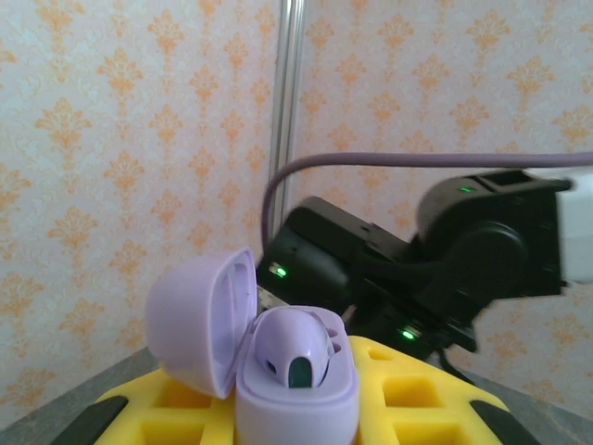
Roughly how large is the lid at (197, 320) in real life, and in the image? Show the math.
Real size ~ 2.3 cm
Edges: (178, 379), (219, 253)
Size in the image = sqrt((219 - 178)**2 + (379 - 253)**2) = 133 px
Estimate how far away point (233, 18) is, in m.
0.58
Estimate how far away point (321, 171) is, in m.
0.73
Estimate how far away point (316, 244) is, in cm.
22.3
